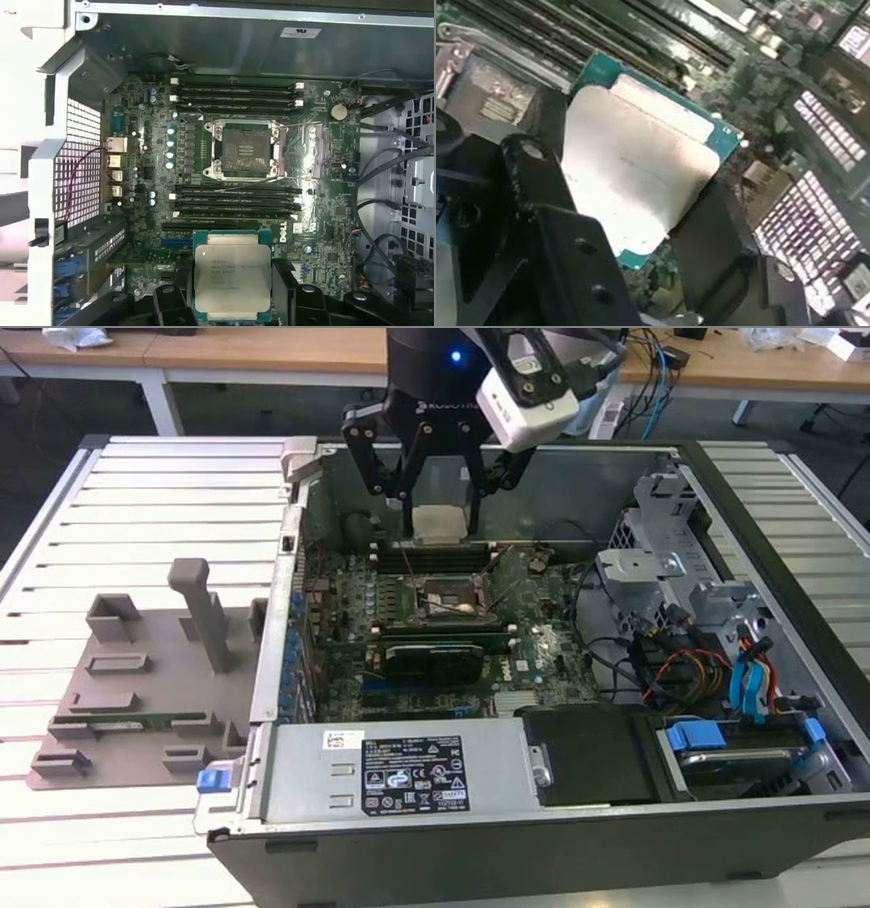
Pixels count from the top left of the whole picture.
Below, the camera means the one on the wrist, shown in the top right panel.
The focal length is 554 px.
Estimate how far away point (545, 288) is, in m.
0.080
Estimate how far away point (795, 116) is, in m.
0.313
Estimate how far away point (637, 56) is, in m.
0.317
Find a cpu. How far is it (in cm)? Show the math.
Pixel: (637, 169)
Opposite edges: (568, 110), (690, 205)
Size in the image = √((690 - 568)² + (205 - 110)²) = 155 px
Real size ≈ 4.2 cm
Depth = focal length · real size / size in the image = 554 · 4.2 / 155 = 15.0 cm
